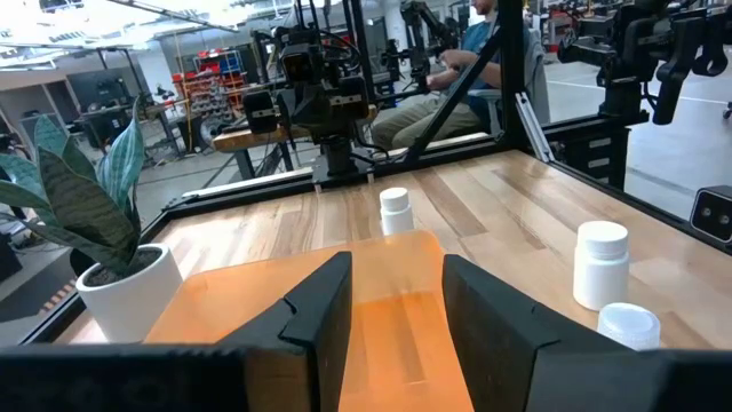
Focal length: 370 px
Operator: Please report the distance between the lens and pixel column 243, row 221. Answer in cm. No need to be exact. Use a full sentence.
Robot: The estimated depth of pixel column 243, row 221 from the camera is 69 cm.
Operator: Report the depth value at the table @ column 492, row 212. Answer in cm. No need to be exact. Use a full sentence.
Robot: The table @ column 492, row 212 sits 54 cm from the camera.
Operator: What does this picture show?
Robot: A gripper's dark jaws reach over a wooden tabletop with white bottles, a translucent orange item and a potted plant, with robot arms and a seated person in a workshop behind.
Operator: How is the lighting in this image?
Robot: Bright, with overexposed ceiling lights
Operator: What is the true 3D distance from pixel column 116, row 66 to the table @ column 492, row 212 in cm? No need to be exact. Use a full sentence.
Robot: A straight line from pixel column 116, row 66 to the table @ column 492, row 212 would be 525 cm long.
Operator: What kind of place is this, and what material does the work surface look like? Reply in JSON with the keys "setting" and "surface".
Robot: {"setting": "robotics lab or workshop", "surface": "wood"}
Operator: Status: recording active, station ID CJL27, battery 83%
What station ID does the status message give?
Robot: CJL27
